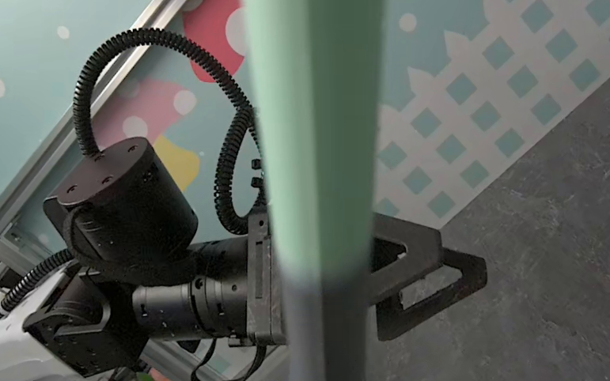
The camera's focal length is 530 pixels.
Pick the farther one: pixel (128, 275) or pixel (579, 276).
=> Pixel (579, 276).
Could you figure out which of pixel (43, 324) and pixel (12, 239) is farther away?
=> Pixel (12, 239).
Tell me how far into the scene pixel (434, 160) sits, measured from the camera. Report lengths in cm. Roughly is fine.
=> 71 cm.
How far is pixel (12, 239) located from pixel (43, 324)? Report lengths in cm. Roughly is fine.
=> 44 cm.
